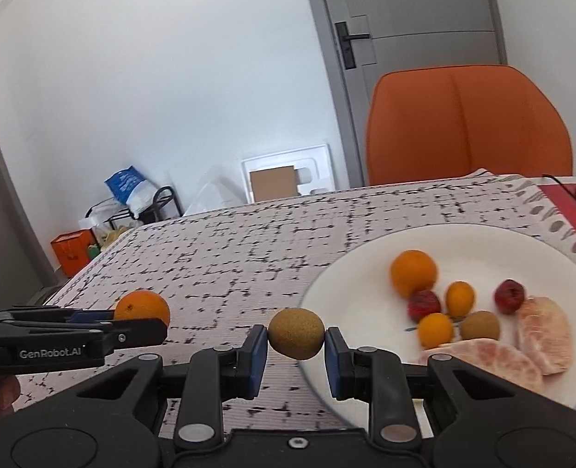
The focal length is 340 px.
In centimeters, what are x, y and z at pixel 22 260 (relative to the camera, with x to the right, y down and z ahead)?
(-214.6, 17.7, 217.6)

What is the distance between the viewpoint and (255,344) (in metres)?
0.111

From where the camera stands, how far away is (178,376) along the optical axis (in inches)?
3.33

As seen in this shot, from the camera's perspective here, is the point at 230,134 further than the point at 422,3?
Yes

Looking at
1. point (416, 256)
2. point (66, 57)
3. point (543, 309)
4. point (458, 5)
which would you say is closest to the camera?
point (543, 309)

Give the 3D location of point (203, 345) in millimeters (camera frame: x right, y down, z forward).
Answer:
(-72, 94, 275)

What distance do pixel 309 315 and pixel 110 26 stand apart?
85.42 inches

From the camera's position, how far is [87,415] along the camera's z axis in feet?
0.177

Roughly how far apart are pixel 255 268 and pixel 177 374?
27.5cm

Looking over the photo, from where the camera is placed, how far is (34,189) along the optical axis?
2.209m

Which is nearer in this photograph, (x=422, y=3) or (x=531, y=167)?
(x=531, y=167)

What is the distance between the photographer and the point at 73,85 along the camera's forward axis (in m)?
1.765

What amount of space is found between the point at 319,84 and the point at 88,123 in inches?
57.80

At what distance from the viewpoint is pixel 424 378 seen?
0.082 metres

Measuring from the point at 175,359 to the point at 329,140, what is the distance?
154.2cm

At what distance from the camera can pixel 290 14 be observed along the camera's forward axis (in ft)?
4.610

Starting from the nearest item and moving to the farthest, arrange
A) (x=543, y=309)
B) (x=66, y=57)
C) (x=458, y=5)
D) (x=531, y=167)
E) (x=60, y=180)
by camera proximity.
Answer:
(x=543, y=309) < (x=531, y=167) < (x=458, y=5) < (x=66, y=57) < (x=60, y=180)

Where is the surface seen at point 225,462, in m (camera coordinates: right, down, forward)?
(-0.011, 0.038, 0.048)

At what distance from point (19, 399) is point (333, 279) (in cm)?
34.0

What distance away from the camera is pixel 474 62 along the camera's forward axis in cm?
130.5

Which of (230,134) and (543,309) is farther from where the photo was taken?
(230,134)

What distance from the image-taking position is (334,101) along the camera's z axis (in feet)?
5.123

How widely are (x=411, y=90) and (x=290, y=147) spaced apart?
1.111 meters
